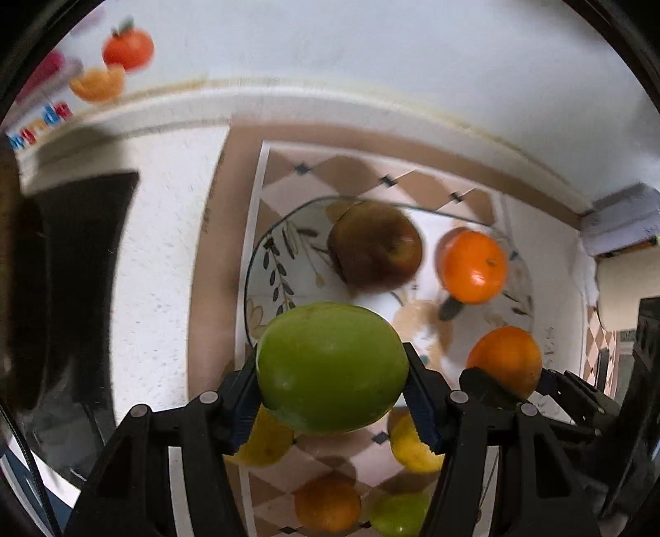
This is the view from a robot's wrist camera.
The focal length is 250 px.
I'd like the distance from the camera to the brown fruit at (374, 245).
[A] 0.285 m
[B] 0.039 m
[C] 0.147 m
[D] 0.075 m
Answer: C
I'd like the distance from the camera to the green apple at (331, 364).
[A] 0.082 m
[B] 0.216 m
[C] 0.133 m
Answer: A
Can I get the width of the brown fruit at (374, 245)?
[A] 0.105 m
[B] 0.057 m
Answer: B
